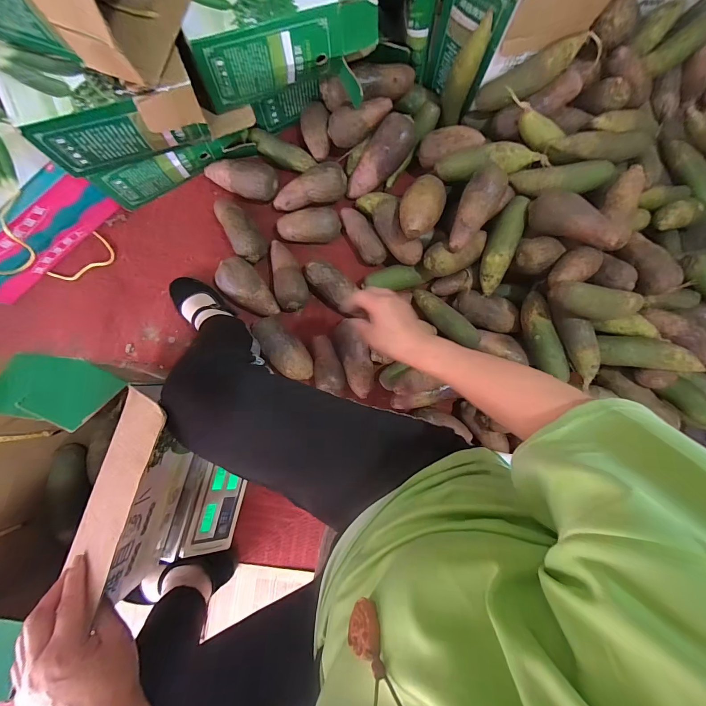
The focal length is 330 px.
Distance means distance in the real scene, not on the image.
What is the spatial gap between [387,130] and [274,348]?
51.2cm

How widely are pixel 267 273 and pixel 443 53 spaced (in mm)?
600

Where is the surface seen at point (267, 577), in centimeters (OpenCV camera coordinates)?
(-19.0, 49.9, 72.7)

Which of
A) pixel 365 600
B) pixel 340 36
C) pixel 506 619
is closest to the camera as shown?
pixel 506 619

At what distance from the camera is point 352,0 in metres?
0.557

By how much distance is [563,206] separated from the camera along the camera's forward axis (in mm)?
613

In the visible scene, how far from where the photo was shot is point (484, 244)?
0.693 m

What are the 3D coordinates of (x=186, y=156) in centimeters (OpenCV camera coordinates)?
(-35.7, -42.2, 70.3)

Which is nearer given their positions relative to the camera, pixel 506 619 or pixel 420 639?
pixel 506 619

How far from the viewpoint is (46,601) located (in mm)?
304

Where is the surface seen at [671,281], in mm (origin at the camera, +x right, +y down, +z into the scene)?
(575, -130, 593)

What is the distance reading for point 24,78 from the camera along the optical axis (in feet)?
1.648

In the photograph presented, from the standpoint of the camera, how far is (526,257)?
65.4 centimetres

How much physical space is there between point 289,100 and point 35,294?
2.368ft

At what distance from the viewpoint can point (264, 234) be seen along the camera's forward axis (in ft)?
2.564

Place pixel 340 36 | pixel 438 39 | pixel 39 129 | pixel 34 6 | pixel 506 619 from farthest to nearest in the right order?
pixel 438 39
pixel 340 36
pixel 39 129
pixel 34 6
pixel 506 619

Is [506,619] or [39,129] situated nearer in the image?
[506,619]

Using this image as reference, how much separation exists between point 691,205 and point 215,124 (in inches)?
39.68

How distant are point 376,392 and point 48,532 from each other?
23.46 inches

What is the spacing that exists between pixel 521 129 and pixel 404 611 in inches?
31.90

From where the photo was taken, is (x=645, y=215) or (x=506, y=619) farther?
(x=645, y=215)

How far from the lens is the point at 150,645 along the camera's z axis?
0.482 m

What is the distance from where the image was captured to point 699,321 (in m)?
0.698
